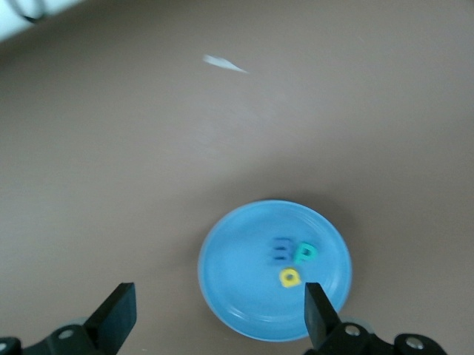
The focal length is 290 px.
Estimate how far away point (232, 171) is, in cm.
38.5
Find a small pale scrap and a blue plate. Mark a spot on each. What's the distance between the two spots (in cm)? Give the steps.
Small pale scrap: pixel (215, 61), depth ≈ 36.8 cm
Blue plate: pixel (270, 247), depth ≈ 38.9 cm
Offset in the image plane ≈ 25.6 cm
Depth offset = 38.9 - 36.8 = 2.1 cm
Total distance = √(offset in the image plane² + depth offset²) = √(25.6² + 2.1²) = 25.7 cm
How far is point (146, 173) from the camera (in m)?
0.392
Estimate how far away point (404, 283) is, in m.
0.392
